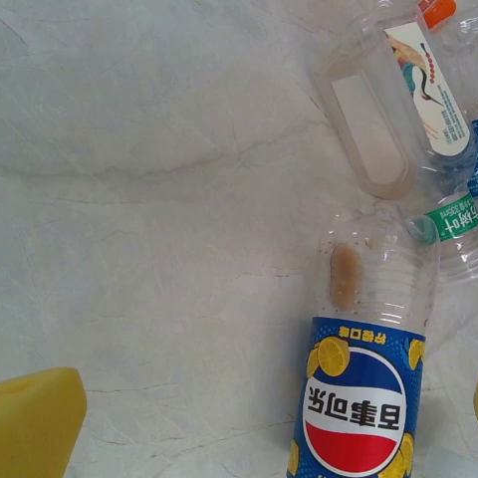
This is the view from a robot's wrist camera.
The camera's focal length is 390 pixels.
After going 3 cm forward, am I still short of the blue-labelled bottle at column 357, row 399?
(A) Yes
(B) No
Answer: A
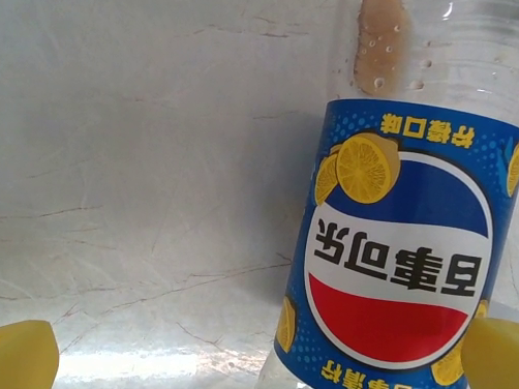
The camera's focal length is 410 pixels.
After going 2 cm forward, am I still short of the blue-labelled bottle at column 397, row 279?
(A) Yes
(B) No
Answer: B
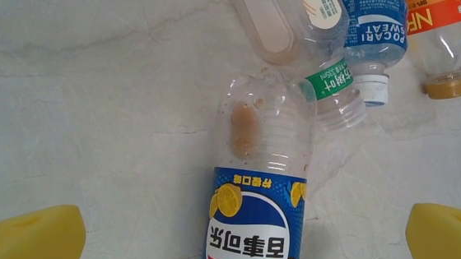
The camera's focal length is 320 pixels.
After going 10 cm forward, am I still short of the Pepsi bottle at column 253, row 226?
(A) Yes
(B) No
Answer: B
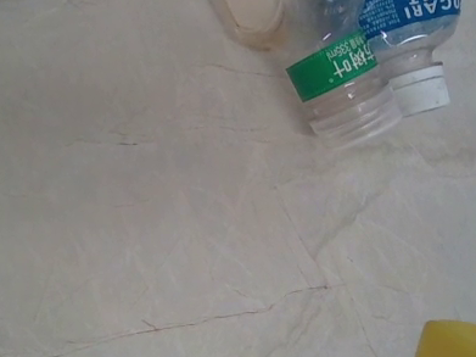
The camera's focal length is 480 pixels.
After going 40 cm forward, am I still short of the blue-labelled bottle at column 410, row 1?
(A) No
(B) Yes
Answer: A
